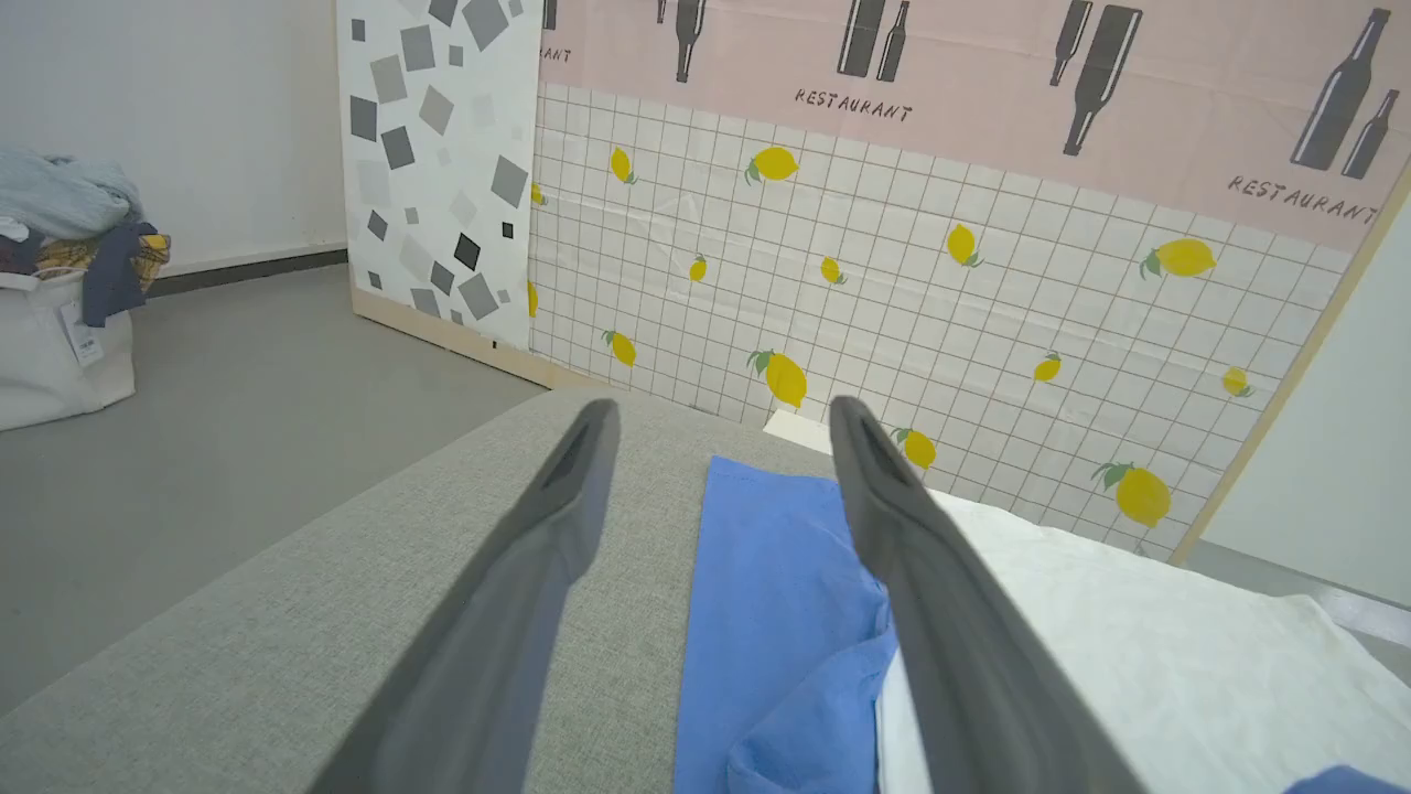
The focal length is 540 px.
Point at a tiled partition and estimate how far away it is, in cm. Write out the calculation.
Pixel: (937, 277)
Edge pixels: (530, 224), (1265, 408)
Size in the image = sqrt((1265 - 530)**2 + (408 - 224)**2) = 758 px
True size ~ 125.0 cm
Depth = focal length * true size / size in the image = 540 * 125.0 / 758 = 89.1 cm
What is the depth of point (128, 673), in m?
0.226
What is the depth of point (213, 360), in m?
1.157
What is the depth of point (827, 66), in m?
0.806
